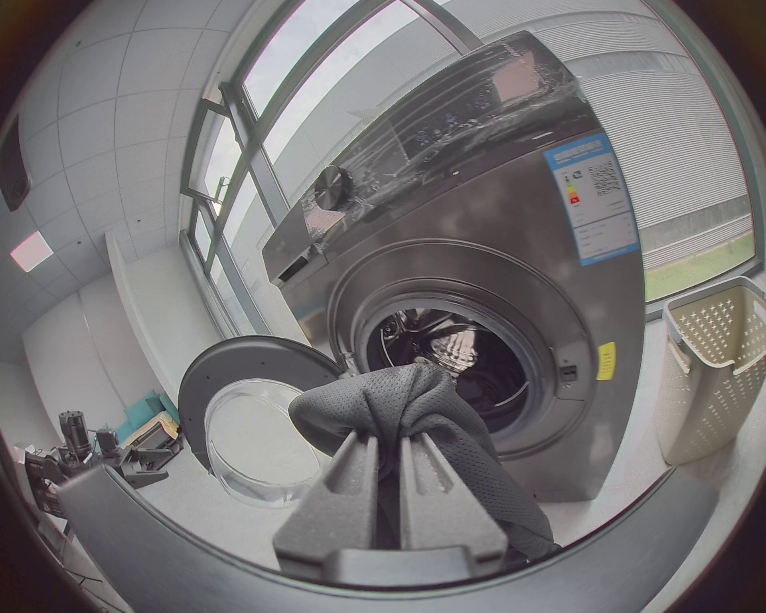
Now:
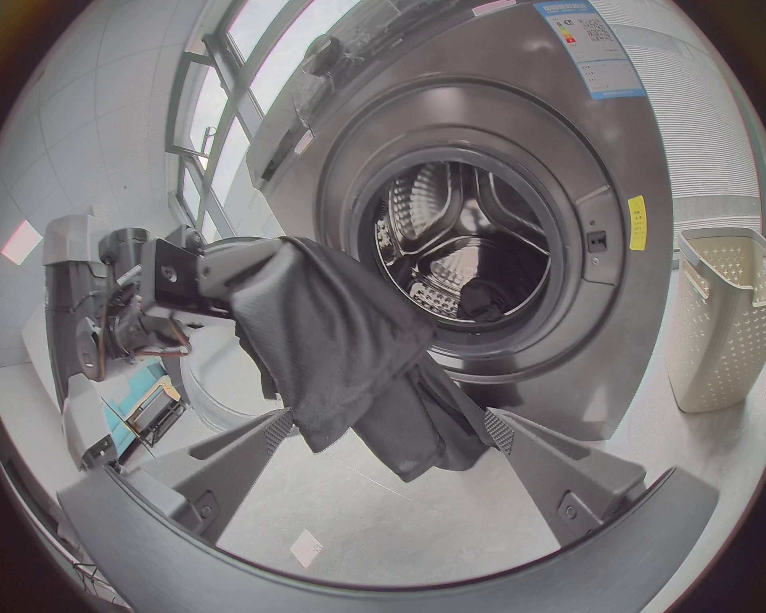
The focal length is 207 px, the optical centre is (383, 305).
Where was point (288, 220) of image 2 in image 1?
[303, 317]
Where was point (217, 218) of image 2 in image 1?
[226, 263]
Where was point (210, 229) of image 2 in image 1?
[218, 271]
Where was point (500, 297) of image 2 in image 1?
[492, 386]
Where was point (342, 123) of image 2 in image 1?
[353, 259]
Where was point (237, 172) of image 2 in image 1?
[249, 225]
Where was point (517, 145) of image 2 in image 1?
[504, 301]
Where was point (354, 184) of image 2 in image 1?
[364, 308]
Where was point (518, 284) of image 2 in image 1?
[509, 374]
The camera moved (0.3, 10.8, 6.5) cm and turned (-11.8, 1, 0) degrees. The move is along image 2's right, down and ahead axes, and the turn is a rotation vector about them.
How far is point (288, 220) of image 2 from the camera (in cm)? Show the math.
Match in image 1: (303, 317)
Lens distortion: too large to triangulate
Estimated depth ≈ 37.8 cm
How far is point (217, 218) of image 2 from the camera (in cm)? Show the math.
Match in image 1: (226, 263)
Lens distortion: too large to triangulate
Estimated depth ≈ 205.0 cm
